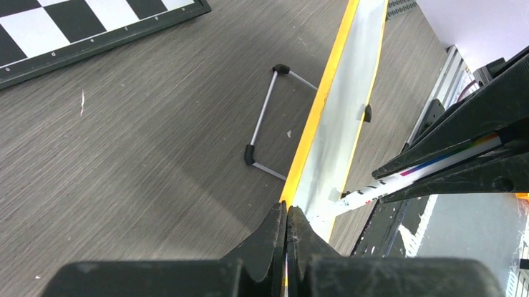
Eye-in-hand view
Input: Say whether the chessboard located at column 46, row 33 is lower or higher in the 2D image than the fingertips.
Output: higher
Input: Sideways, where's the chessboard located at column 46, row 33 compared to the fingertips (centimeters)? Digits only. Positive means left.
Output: +21.2
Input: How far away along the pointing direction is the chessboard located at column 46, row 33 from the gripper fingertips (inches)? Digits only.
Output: 7.3
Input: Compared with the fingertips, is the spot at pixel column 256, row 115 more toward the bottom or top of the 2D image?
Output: top
